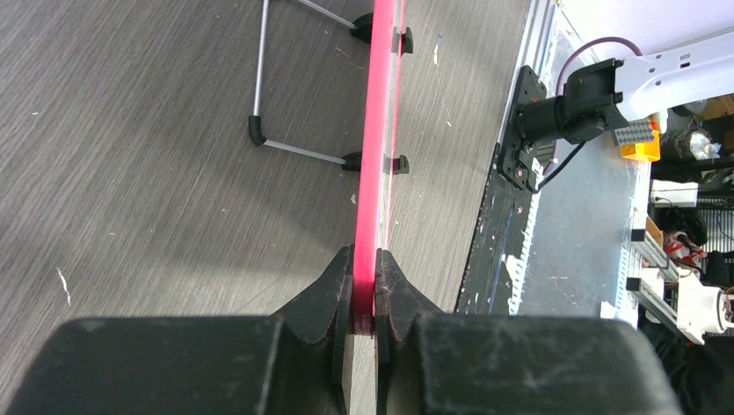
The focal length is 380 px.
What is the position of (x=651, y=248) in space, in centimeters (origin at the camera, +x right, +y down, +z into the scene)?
(64.1, 9.2, 84.3)

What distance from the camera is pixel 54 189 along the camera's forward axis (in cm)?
24.6

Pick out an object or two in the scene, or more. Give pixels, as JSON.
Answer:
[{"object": "wire stand", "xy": [285, 147]}]

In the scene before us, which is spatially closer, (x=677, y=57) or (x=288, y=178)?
(x=288, y=178)

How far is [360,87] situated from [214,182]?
0.187m

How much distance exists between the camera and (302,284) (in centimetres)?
34.8

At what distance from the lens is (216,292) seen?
0.302m

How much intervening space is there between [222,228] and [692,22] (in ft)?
2.809

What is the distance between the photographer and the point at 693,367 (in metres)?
1.009

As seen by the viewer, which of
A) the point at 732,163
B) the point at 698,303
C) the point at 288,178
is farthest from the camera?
the point at 732,163

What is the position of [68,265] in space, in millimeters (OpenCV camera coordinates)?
(-196, 38, 247)

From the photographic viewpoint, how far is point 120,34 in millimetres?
274

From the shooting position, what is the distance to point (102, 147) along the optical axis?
0.263m

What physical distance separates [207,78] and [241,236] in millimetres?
132

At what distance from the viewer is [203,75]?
307 mm

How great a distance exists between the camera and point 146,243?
27.5 cm

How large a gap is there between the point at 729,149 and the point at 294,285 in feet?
14.442

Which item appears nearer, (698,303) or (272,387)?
(272,387)
